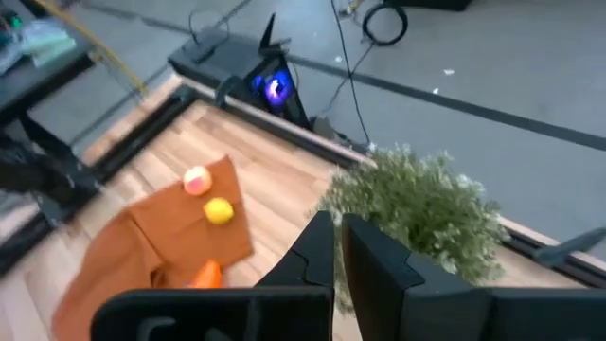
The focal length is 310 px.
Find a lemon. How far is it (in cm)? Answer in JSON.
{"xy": [218, 207], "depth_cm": 52.6}
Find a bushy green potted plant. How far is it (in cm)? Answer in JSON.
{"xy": [423, 203], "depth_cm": 26.5}
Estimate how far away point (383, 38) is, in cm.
204.7
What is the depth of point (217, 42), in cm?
130.7
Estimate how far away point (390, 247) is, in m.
0.078
